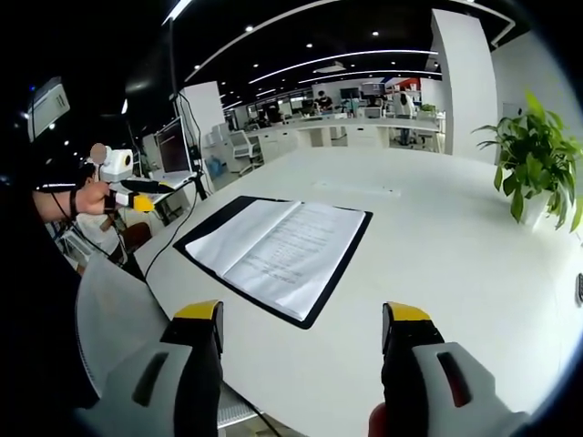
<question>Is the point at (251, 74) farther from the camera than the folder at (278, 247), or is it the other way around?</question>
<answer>The point at (251, 74).</answer>
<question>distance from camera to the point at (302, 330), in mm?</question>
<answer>237 millimeters.</answer>
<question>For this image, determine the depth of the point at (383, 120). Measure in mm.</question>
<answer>2391 millimeters.</answer>
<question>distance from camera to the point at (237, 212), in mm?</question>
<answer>584 millimeters.</answer>
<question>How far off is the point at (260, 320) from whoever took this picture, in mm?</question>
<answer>260 millimeters.</answer>
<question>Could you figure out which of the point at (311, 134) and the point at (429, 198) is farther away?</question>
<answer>The point at (311, 134).</answer>
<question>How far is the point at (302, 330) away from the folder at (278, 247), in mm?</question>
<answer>185 millimeters.</answer>
